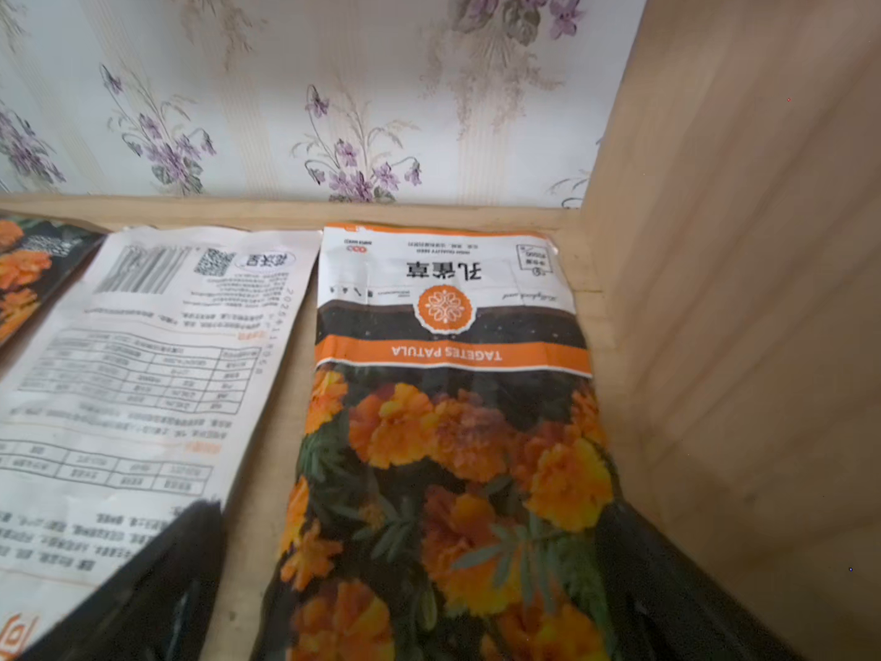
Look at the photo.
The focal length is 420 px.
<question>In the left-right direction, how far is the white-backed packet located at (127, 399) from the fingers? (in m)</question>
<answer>0.103 m to the left.</answer>
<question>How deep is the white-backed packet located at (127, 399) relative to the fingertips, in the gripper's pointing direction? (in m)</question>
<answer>0.057 m.</answer>
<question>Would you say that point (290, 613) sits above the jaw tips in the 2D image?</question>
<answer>No.</answer>
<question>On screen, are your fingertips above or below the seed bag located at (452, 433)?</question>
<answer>Below.</answer>
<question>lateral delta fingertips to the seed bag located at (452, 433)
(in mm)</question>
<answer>16 mm to the right.</answer>
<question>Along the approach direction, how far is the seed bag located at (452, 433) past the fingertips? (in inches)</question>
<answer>1.6 in.</answer>
